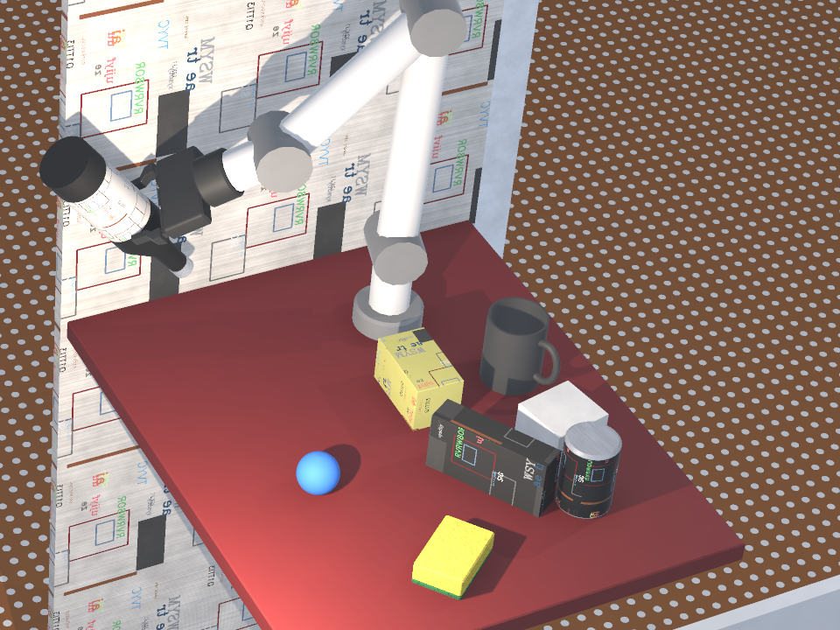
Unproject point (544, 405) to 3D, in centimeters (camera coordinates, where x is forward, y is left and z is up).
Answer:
(393.7, -16.4, -11.9)

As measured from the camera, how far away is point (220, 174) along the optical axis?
12.698 feet

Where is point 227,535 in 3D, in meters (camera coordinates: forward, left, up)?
(3.794, 0.244, -0.279)

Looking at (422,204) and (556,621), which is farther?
(556,621)

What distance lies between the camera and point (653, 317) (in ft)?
18.416

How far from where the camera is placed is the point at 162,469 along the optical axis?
389.2 centimetres

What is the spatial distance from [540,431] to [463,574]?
27.4 centimetres

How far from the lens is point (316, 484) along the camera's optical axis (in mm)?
3833

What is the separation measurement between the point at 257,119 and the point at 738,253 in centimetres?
208.3

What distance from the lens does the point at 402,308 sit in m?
4.113

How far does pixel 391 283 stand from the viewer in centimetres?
406.1

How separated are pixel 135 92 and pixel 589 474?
2.532 feet

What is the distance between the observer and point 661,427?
5369 millimetres

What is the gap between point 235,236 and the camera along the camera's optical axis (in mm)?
4149

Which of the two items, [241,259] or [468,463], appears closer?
[468,463]

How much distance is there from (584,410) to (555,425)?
5.3 centimetres
